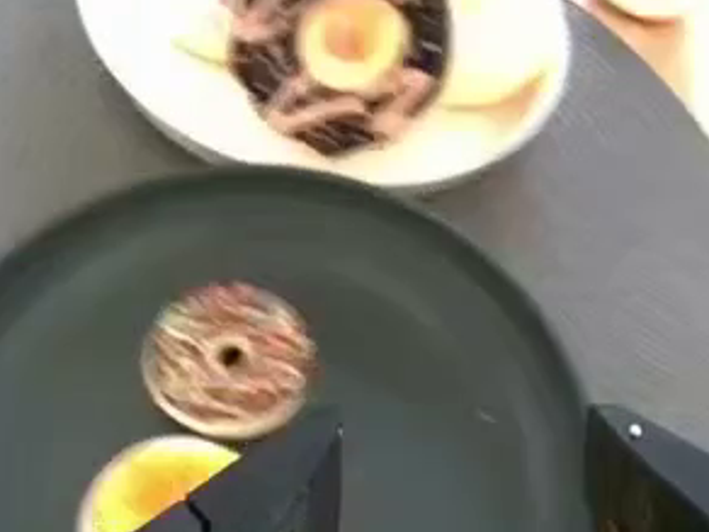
Input: Which sits further from the lens, the spot at pixel (x=193, y=132) or the brown sprinkled mini donut seen at (x=231, y=353)?
Output: spot at pixel (x=193, y=132)
Input: Assess if the spot at pixel (x=671, y=229) is at a larger distance from the camera than the spot at pixel (x=117, y=290). Answer yes or no.
Output: Yes.
Input: The spot at pixel (x=173, y=419) is how far from the camera? I need it in cm.
Output: 23.2
Input: Given the spot at pixel (x=86, y=214) and the spot at pixel (x=503, y=25), return the one closer to the camera.
Output: spot at pixel (x=86, y=214)
Input: I'd like the distance from the camera to the spot at pixel (x=574, y=200). I need it in cm.
Output: 31.8
Input: How distant is the brown sprinkled mini donut seen at (x=231, y=353) from the spot at pixel (x=173, y=419)? I need it in cm.
Output: 2.6
